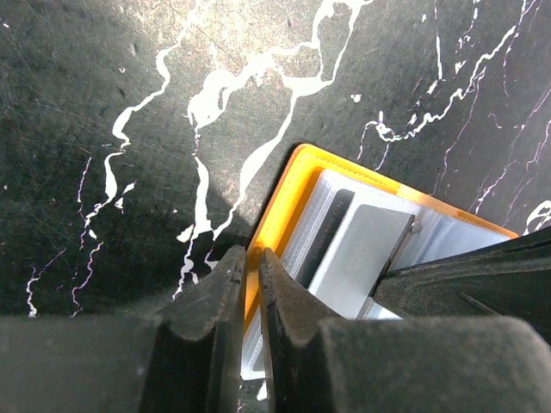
Operator: Does the camera see the spot at pixel [513, 72] at a greater distance than the spot at pixel [33, 295]?
[1] Yes
[2] No
Robot: 1
Operator: Report the depth value at the spot at pixel [212, 308].
[1] 8 cm
[2] 4 cm
Robot: 1
Operator: Which lies at a shorter distance from the camera: the spot at pixel [266, 39] or the spot at pixel [516, 295]?
[1] the spot at pixel [516, 295]
[2] the spot at pixel [266, 39]
Robot: 2
Operator: How far away from the viewer does the spot at pixel [512, 231] sit?
[1] 23 cm
[2] 60 cm
[3] 96 cm
[4] 37 cm
Robot: 1
Operator: Range to the spot at pixel [502, 33]?
[1] 33 cm
[2] 8 cm
[3] 17 cm
Robot: 3
Operator: Taking depth into account, what's the distance between the spot at pixel [513, 72] and the spot at pixel [516, 295]?
[1] 22 cm
[2] 10 cm
Robot: 2
Operator: Using depth, how far is the spot at pixel [212, 308] from the spot at pixel [502, 33]?
[1] 8 cm
[2] 4 cm
[3] 2 cm
[4] 17 cm
Robot: 4
